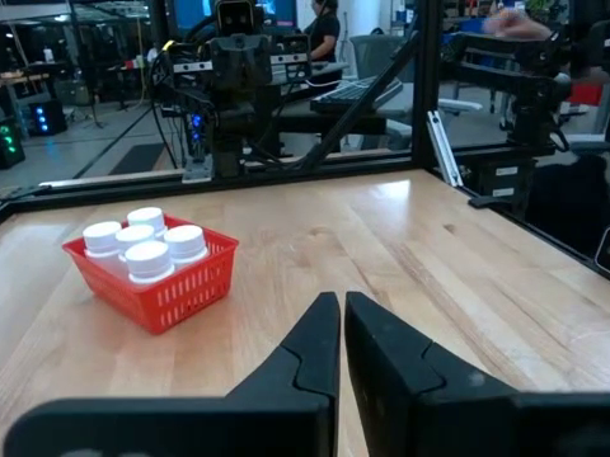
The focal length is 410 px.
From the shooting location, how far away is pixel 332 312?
0.091 m

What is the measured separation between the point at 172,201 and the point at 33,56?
4070 millimetres

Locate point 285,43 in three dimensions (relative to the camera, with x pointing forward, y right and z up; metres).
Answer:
(0.536, -0.026, 0.240)

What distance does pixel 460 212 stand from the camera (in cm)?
58.1

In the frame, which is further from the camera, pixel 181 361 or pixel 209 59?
pixel 209 59

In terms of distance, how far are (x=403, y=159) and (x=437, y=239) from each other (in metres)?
0.307

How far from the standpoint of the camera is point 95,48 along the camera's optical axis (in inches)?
154.22

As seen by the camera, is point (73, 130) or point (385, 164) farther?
point (73, 130)

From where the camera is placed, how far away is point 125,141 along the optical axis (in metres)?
4.199

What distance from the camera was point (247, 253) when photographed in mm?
504

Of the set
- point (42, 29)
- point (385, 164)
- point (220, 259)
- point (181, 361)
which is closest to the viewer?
point (181, 361)

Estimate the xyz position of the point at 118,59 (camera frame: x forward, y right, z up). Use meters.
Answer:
(4.011, -1.833, 1.668)

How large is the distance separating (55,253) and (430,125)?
630 millimetres

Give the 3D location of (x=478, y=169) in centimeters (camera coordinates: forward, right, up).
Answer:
(79.5, 33.3, 11.3)

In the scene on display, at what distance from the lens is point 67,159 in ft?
12.239

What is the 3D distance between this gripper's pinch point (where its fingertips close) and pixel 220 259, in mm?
298

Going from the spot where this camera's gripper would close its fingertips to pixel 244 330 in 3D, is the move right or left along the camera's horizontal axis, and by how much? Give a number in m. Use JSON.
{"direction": "left", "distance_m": 0.063}

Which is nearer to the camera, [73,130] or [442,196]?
[442,196]

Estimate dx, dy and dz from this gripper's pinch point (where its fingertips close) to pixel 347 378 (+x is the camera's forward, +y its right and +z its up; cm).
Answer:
(19.6, 2.3, -9.2)

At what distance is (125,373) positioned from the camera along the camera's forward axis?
0.322 m

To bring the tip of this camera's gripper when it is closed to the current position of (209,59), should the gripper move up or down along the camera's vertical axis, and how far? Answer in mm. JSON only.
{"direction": "up", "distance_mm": 241}

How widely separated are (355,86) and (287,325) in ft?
3.085

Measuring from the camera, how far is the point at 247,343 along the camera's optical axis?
35.0 cm

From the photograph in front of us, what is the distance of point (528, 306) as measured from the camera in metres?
0.375

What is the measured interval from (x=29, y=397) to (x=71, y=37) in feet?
14.652

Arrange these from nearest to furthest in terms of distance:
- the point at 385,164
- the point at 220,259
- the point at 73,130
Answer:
1. the point at 220,259
2. the point at 385,164
3. the point at 73,130

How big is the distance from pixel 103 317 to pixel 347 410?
25.6 centimetres
